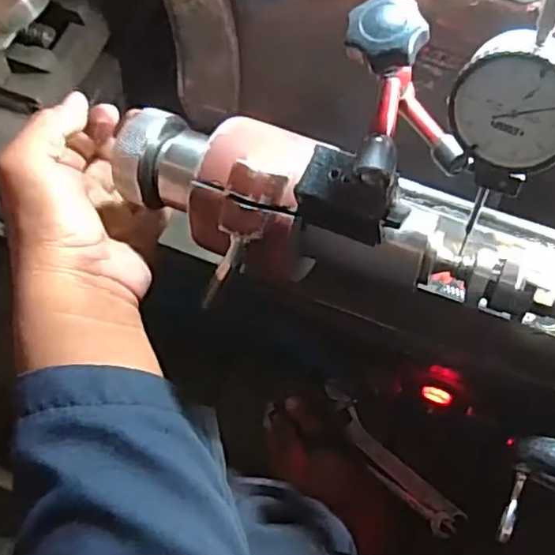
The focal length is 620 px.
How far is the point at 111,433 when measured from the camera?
12.63 inches

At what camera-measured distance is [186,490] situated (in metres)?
0.326

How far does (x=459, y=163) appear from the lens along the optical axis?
289 millimetres

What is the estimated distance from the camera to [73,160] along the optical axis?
436mm

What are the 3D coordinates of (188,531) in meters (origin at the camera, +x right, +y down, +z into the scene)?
(-0.041, 0.127, 0.314)

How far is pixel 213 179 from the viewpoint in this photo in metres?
0.352

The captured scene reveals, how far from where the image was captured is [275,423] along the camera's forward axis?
0.885m

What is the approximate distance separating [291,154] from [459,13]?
14.2cm

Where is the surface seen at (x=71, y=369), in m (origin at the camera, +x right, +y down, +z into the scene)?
(-0.099, 0.047, 0.331)

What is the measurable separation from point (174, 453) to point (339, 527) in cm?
23.6

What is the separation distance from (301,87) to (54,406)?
0.309 m

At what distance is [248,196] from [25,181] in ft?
0.411

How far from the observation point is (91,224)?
375 millimetres

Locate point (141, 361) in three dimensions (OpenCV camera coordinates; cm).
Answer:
(-7.4, 5.0, 37.4)

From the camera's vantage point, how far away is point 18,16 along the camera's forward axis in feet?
1.743

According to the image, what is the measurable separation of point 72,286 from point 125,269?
0.105 ft

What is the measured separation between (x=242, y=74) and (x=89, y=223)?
233 mm

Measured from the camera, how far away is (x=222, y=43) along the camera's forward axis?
0.525 meters
